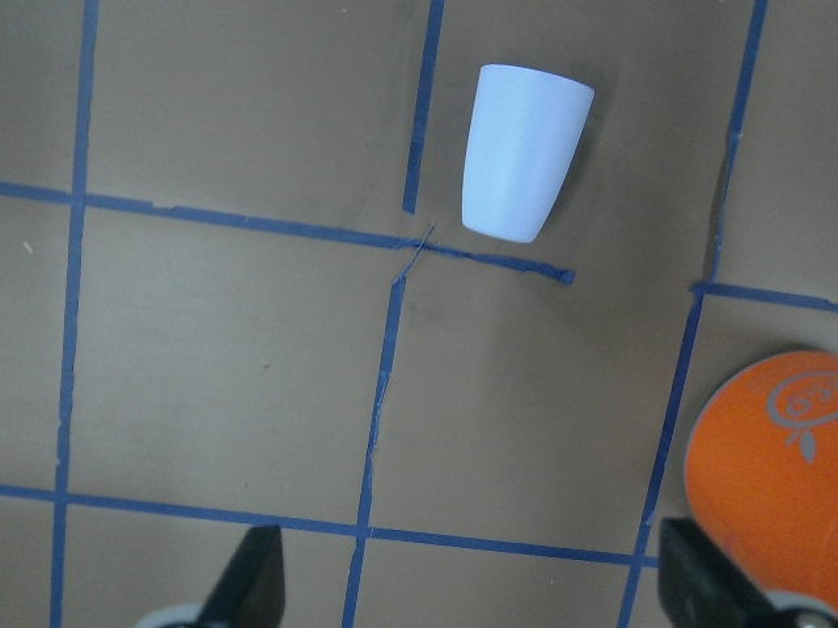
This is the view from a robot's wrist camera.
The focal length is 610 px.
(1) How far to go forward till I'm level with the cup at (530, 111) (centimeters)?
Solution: approx. 24.5 cm
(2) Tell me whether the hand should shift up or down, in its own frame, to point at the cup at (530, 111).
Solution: up
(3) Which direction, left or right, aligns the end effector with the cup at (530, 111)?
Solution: right
